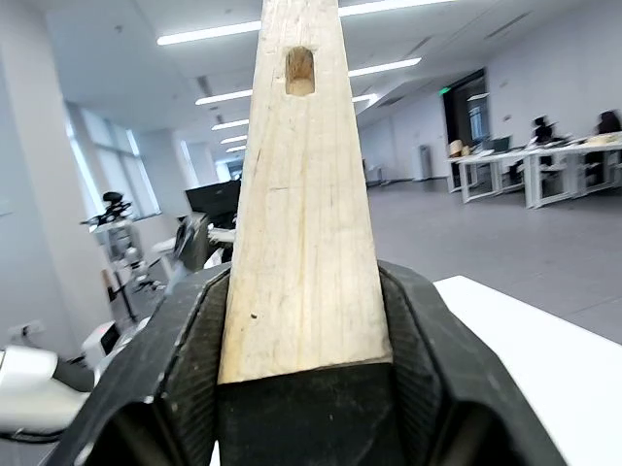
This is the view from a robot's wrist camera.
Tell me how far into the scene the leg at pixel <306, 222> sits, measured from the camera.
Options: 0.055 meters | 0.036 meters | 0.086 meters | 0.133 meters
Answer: 0.086 meters
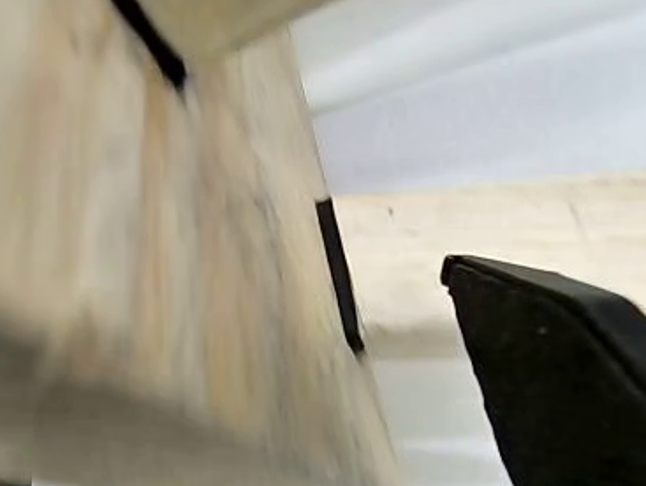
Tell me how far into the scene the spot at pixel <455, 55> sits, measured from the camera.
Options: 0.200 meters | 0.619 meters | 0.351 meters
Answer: 0.200 meters
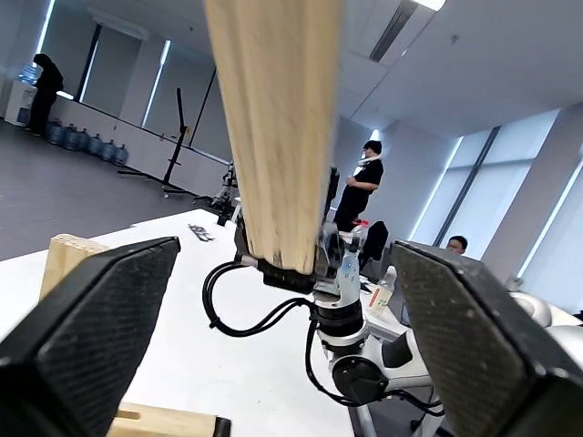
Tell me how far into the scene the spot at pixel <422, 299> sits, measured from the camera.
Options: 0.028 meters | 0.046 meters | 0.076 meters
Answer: 0.076 meters
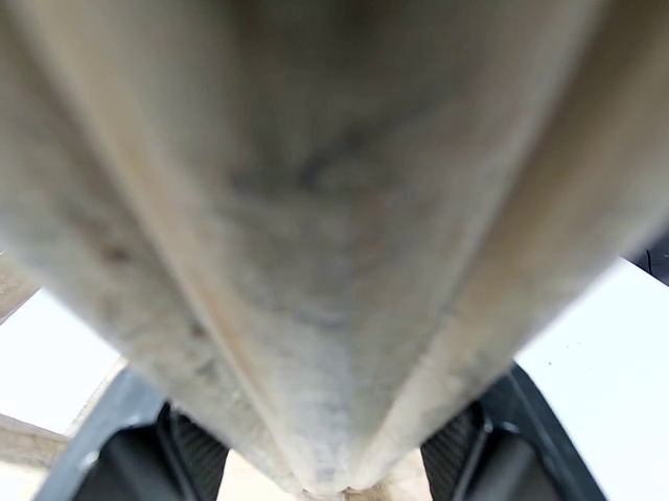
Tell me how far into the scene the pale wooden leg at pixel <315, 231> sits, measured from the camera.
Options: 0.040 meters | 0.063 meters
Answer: 0.040 meters
